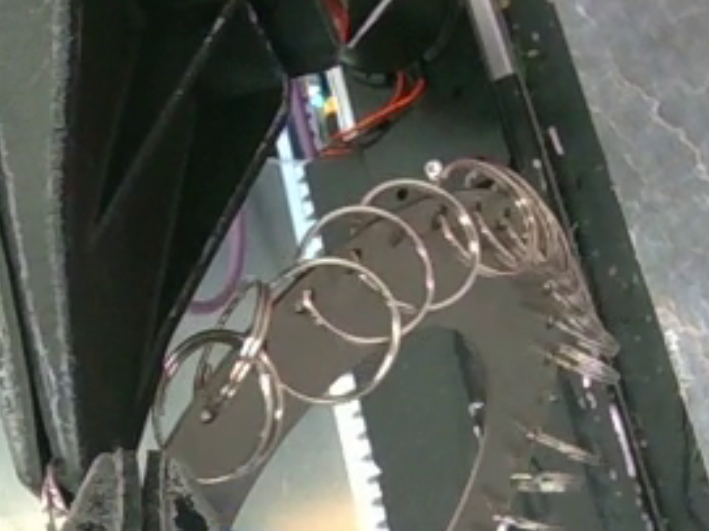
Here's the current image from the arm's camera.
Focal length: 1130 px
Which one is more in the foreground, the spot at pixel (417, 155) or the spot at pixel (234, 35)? The spot at pixel (234, 35).
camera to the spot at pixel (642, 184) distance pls 53.5 cm.
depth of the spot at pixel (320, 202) 59.8 cm.
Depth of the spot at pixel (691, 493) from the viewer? 50.1 cm.
